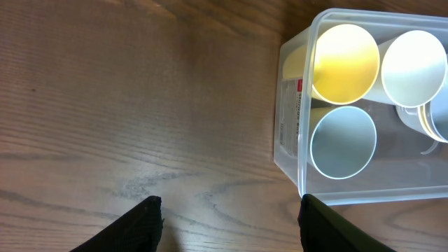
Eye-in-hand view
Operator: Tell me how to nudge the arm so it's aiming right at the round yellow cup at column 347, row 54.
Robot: The lateral and vertical move bringing the gripper in line with the round yellow cup at column 347, row 54 is 134 millimeters right and 33 millimeters up.
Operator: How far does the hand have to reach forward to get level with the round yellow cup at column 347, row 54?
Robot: The forward offset of the round yellow cup at column 347, row 54 from the gripper's fingertips along the tool axis is 189 millimeters.
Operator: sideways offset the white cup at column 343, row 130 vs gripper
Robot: Lining my fingers up with the white cup at column 343, row 130 takes a sideways move of 140 millimeters right.
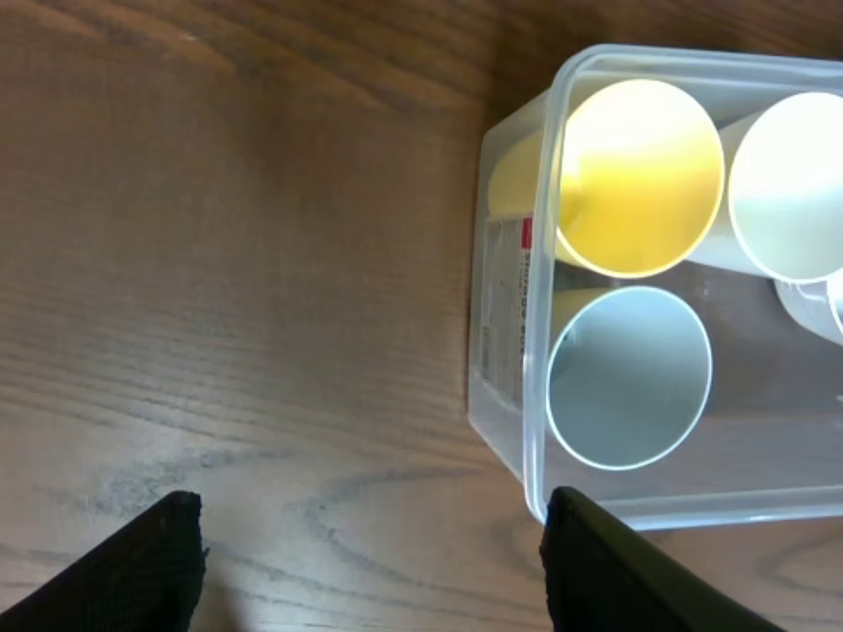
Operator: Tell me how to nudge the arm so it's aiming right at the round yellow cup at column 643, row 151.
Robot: The lateral and vertical move bringing the gripper in line with the round yellow cup at column 643, row 151 is 128 millimeters right and 26 millimeters up.
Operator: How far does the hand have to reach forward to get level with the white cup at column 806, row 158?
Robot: The forward offset of the white cup at column 806, row 158 from the gripper's fingertips along the tool axis is 175 millimeters.
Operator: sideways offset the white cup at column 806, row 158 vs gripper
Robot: Lining my fingers up with the white cup at column 806, row 158 takes a sideways move of 189 millimeters right.
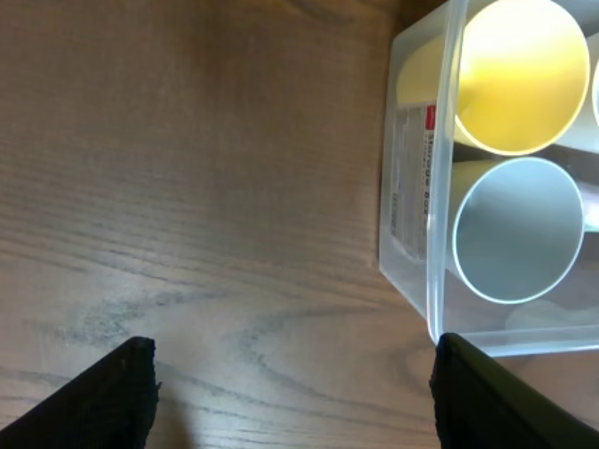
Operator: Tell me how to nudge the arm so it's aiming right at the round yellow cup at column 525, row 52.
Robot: The lateral and vertical move bringing the gripper in line with the round yellow cup at column 525, row 52 is 132 millimeters right and 35 millimeters up.
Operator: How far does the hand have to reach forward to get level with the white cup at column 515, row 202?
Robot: The forward offset of the white cup at column 515, row 202 from the gripper's fingertips along the tool axis is 170 millimeters.
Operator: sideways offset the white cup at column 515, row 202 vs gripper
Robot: Lining my fingers up with the white cup at column 515, row 202 takes a sideways move of 137 millimeters right.
